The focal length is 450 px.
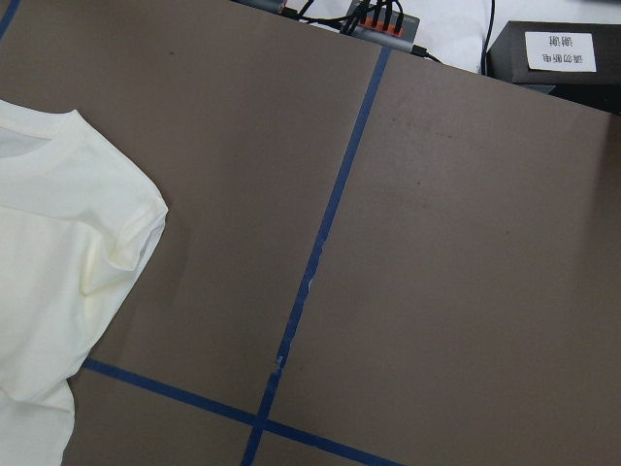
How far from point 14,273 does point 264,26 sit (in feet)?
1.172

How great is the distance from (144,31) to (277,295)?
0.319 metres

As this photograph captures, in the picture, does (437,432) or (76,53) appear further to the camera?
(76,53)

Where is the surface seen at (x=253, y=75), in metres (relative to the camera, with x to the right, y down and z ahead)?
(-0.061, -0.166, 0.475)

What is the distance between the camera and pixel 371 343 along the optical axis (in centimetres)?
42.4

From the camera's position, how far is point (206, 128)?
464 mm

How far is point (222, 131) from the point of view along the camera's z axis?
463 mm

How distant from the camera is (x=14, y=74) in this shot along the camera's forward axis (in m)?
0.473

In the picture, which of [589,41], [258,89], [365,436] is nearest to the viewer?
[365,436]

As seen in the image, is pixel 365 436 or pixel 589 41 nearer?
pixel 365 436

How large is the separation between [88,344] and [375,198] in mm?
302

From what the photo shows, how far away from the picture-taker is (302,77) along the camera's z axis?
0.475 metres

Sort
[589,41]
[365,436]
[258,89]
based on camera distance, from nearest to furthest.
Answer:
[365,436] → [258,89] → [589,41]

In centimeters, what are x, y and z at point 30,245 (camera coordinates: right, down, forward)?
(-27.5, 1.3, 43.8)

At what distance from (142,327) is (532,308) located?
0.374m

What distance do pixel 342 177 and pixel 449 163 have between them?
4.38 inches

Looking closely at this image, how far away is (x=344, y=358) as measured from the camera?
42.2 cm

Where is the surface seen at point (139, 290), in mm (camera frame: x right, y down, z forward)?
(-167, 57, 434)

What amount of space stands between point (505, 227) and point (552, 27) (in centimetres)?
26.7

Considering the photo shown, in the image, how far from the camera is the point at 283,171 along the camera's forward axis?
45.6 cm

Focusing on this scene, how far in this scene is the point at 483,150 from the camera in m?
0.461

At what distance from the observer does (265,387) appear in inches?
16.37

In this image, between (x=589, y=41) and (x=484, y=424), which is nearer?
(x=484, y=424)
